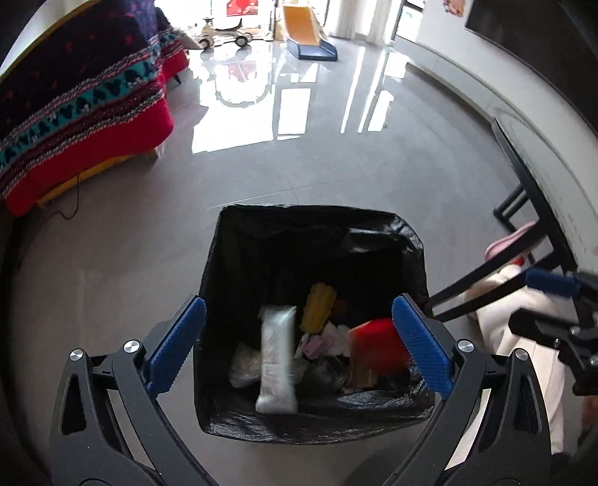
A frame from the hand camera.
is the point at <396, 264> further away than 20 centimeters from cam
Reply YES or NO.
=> YES
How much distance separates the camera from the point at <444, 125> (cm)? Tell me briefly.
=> Estimated at 112.0 centimeters.
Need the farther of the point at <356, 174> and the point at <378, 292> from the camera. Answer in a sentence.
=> The point at <356, 174> sits farther back.
